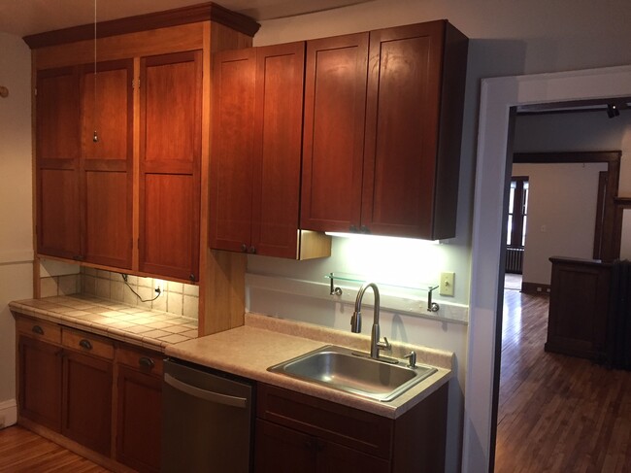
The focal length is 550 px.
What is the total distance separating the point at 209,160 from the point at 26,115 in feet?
5.43

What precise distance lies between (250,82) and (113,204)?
3.95ft

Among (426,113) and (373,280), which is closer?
(426,113)

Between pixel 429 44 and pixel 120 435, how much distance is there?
2608mm

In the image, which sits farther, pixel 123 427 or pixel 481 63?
pixel 123 427

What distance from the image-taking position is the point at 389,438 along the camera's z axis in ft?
6.81

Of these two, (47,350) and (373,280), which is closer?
(373,280)

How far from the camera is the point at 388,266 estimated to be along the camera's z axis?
8.96 feet

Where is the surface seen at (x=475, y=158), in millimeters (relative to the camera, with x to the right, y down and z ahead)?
(714, -347, 2477)

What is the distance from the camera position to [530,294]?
975 cm

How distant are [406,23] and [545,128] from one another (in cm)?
554

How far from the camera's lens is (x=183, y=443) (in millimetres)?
2703

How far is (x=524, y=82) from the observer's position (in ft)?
7.62

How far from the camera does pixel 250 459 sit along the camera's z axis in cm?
245

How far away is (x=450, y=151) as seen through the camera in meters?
2.38

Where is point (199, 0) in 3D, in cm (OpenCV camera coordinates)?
(-59, -119, 280)

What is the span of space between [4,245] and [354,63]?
2.64 metres

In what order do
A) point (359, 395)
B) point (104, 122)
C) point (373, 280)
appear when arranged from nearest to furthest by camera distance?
point (359, 395) → point (373, 280) → point (104, 122)

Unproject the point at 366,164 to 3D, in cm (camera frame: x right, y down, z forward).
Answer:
(22, -31, 242)

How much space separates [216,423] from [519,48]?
84.1 inches

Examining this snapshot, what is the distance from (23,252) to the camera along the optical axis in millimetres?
3725

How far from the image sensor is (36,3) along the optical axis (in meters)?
2.95

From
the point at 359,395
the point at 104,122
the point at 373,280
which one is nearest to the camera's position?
the point at 359,395
